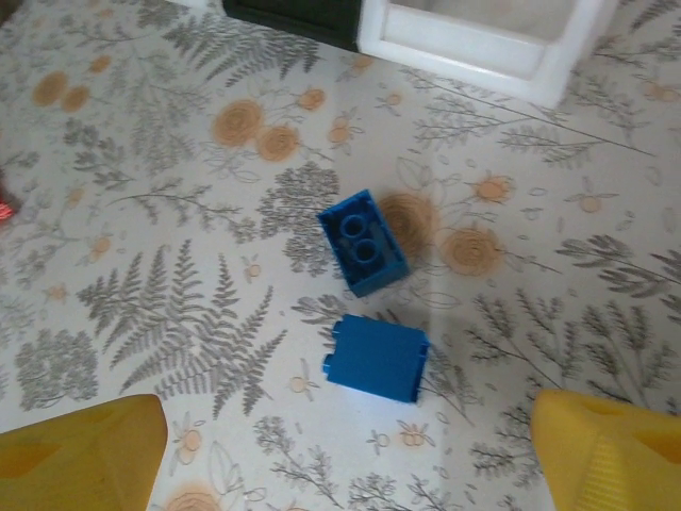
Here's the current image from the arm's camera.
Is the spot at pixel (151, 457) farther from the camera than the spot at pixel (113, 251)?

No.

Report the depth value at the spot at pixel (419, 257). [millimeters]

227

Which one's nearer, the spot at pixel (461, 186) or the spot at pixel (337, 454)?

spot at pixel (337, 454)

